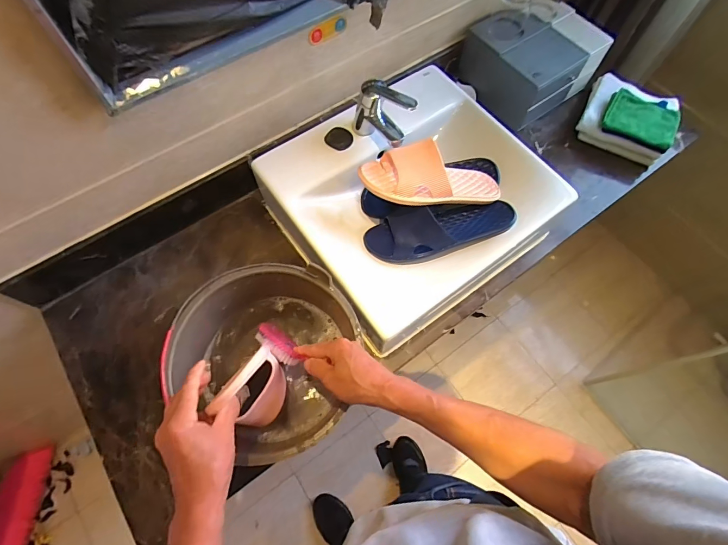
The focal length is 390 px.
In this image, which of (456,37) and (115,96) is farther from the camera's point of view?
(456,37)

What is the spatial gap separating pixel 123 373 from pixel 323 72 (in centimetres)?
66.9

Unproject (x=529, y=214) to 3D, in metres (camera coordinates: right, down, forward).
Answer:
(0.305, -0.107, 0.708)

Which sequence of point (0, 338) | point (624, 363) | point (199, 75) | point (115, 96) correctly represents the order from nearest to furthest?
point (115, 96)
point (199, 75)
point (0, 338)
point (624, 363)

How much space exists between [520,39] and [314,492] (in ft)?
4.569

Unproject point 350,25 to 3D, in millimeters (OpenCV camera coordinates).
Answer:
(-23, -421, 656)

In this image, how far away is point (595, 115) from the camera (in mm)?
803

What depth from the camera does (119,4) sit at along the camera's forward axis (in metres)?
0.438

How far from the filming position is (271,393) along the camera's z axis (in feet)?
1.810

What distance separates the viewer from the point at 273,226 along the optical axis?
0.828m

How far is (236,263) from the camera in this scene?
80.4 cm

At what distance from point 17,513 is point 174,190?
125.7cm

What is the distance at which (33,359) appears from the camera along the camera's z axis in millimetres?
1209

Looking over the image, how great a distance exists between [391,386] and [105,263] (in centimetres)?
66.1

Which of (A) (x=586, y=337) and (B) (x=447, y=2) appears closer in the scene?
(B) (x=447, y=2)

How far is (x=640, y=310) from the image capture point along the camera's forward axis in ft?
4.295

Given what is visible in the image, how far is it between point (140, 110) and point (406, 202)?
426 mm

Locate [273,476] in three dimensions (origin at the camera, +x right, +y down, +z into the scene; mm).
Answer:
(-304, 683, 1285)

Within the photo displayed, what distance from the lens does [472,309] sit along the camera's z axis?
782 mm

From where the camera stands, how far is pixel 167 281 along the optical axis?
0.785m

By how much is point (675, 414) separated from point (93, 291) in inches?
66.57

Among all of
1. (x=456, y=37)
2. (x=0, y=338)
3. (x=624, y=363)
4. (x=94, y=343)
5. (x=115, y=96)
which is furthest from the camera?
(x=624, y=363)
